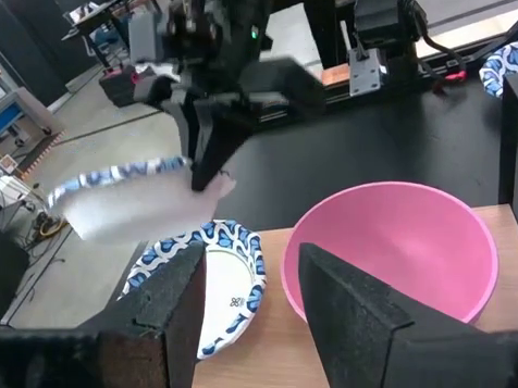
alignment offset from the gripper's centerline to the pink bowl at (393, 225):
145 millimetres right, 78 millimetres down.
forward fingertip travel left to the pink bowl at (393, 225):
193 millimetres.
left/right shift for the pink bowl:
145 millimetres right.
